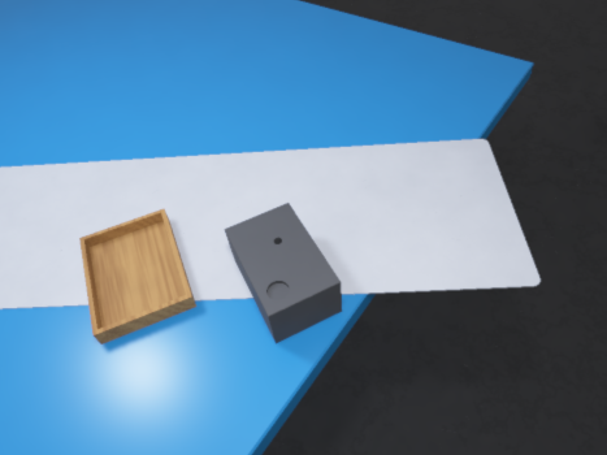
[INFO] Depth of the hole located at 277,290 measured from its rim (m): 0.004 m
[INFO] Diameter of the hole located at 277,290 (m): 0.020 m
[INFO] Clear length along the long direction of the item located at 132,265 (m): 0.120 m
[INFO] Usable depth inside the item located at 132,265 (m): 0.015 m
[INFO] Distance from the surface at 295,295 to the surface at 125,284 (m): 0.198 m
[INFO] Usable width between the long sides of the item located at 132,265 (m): 0.087 m
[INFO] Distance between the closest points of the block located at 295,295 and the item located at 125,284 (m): 0.052 m
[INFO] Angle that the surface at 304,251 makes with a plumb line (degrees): 90 deg
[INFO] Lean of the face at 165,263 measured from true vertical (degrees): 90 deg
